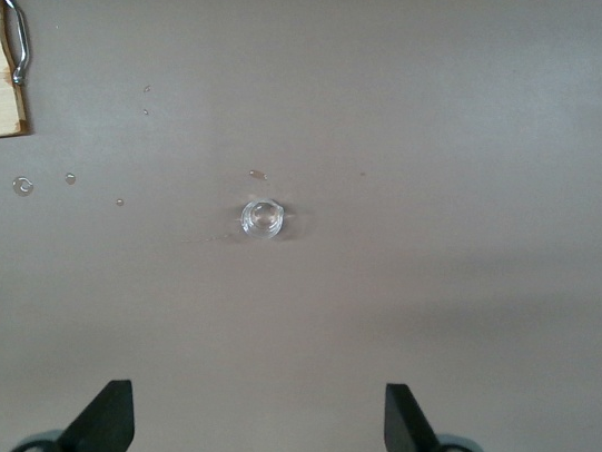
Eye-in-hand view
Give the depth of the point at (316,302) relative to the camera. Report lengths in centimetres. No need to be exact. Along the camera's viewing axis, the point at (316,302) is 58 cm out.
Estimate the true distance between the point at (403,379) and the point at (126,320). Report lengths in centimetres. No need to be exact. Straight-line distance, the point at (403,379) to the point at (126,320): 39 cm.
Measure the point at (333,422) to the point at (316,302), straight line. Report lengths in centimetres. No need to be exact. The point at (316,302) lies at a distance from the point at (333,422) of about 18 cm.
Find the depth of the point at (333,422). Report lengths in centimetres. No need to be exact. The point at (333,422) lies at roughly 61 cm from the camera.
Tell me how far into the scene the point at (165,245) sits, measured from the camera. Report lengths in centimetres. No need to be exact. In this image, the depth of the point at (165,245) is roughly 57 cm.
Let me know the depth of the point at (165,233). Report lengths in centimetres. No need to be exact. The scene depth at the point at (165,233) is 57 cm.
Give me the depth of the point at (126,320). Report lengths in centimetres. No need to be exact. The distance from the camera to the point at (126,320) comes out to 58 cm.
